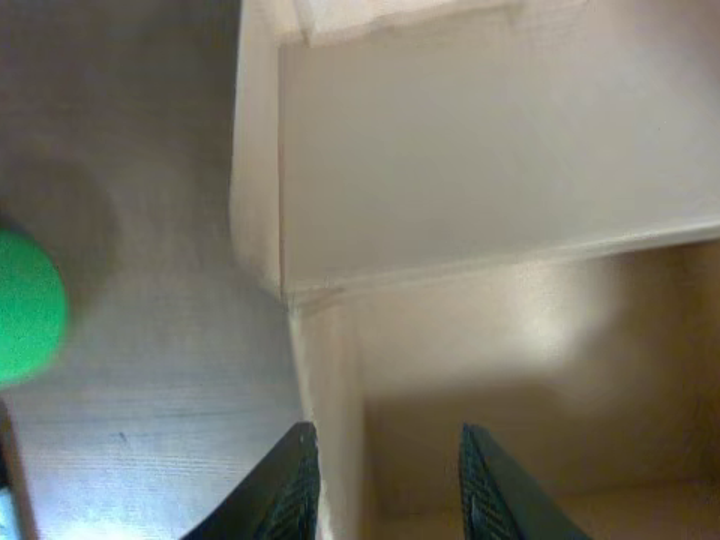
1. depth of the point at (x=441, y=281)
[1] 26cm
[2] 42cm
1
2. depth of the point at (x=389, y=390)
[1] 14cm
[2] 8cm
[3] 51cm
[4] 27cm
4
3. depth of the point at (x=122, y=440)
[1] 4cm
[2] 29cm
[3] 15cm
[4] 8cm
2
4. depth of the point at (x=609, y=356)
[1] 50cm
[2] 25cm
2
5. depth of the point at (x=711, y=315)
[1] 46cm
[2] 24cm
[3] 88cm
[4] 168cm
2
